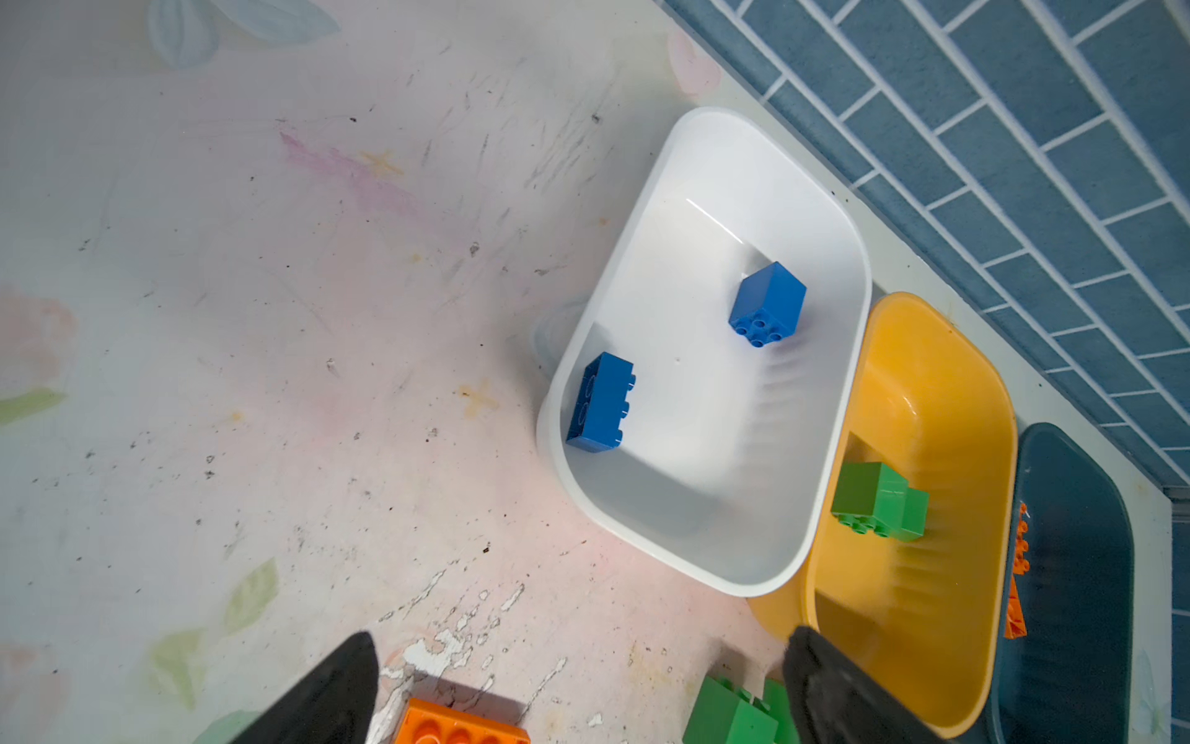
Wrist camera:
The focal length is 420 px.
Turn this photo 90° to the right: does the green lego at column 729, row 717 end up below or above the blue brick at column 1022, row 190?

Above.

In OpenGL-style texture coordinates with v = 0 at the bottom of the image, which has the smaller v, the green lego at column 729, row 717 or the small blue lego at column 766, row 311?

The green lego.

Working up from the photo's lower edge, would the small blue lego at column 766, row 311 be met later than the green lego at column 729, row 717?

Yes.

Which way would a fan aimed from the small blue lego at column 766, row 311 at the blue brick at column 1022, row 190 push the air, left or right as seen by the camera?

Right.

